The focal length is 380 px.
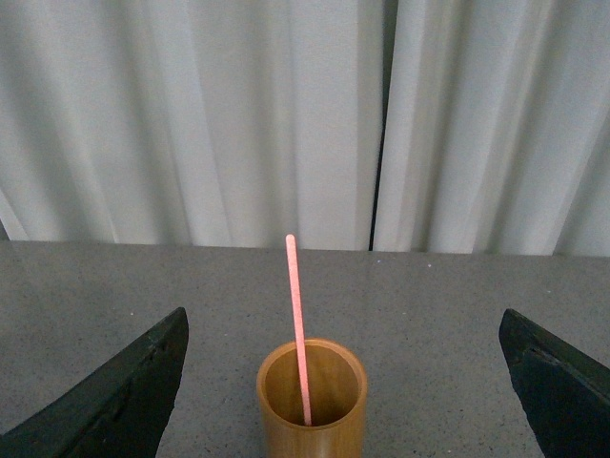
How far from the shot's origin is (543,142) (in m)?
0.57

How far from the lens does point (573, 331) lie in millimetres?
487

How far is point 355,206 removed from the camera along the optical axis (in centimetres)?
61.2

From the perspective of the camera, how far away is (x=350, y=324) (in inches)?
19.76

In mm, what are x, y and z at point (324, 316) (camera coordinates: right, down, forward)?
(26, 112, 517)

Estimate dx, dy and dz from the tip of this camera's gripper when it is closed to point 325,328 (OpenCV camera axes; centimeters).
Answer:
(1.8, 10.1, 39.5)

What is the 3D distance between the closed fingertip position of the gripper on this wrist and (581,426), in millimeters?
56

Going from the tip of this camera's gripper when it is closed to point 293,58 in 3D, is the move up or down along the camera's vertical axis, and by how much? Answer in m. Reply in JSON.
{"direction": "up", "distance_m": 0.259}

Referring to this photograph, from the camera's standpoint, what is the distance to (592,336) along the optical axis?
47.9 centimetres

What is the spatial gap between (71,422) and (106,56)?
0.59m

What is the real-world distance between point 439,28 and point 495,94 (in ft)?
0.38

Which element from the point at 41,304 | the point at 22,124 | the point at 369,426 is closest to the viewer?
the point at 369,426

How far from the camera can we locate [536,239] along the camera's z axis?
2.092 ft

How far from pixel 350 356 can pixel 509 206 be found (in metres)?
0.50

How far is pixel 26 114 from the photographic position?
59.7cm

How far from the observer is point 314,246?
670mm

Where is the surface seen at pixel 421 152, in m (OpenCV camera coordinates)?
(0.178, -0.125, 0.580)

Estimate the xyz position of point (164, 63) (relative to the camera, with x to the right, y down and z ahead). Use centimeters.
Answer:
(-19.6, -23.7, 52.4)

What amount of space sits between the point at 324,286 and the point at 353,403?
0.29 metres

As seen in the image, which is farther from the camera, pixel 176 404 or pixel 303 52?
pixel 303 52

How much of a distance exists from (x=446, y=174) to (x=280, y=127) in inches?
10.78

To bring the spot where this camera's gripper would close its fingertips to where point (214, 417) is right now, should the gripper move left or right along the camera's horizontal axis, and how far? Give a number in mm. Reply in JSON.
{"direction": "left", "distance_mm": 101}

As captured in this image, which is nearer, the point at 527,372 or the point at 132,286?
the point at 527,372

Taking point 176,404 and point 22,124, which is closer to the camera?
point 176,404

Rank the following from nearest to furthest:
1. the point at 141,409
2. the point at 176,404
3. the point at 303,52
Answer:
1. the point at 141,409
2. the point at 176,404
3. the point at 303,52

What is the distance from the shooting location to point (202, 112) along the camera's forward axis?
541 mm

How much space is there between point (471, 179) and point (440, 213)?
0.08 meters
